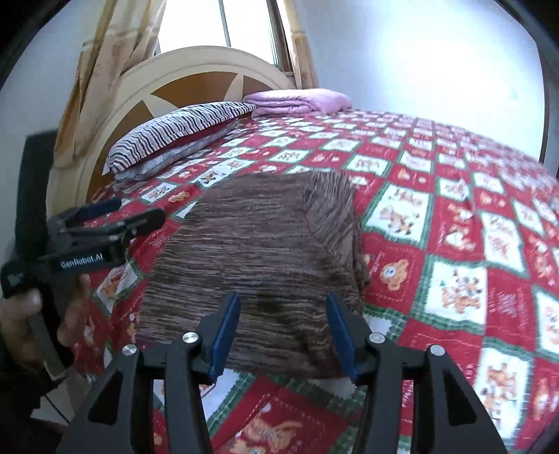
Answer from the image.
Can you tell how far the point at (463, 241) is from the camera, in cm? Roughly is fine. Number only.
20

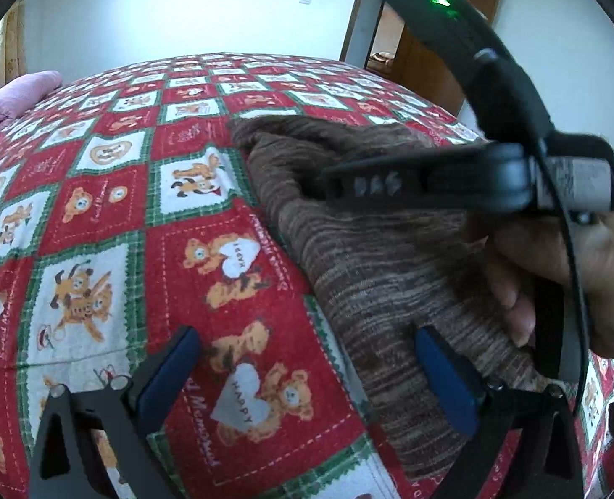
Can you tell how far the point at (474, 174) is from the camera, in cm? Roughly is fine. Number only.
6

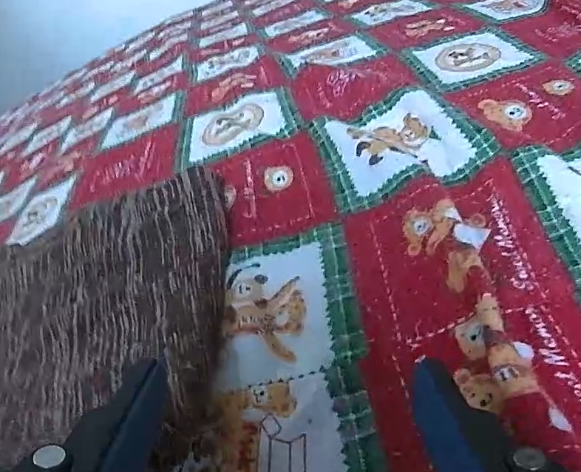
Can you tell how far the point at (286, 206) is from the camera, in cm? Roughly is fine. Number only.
23

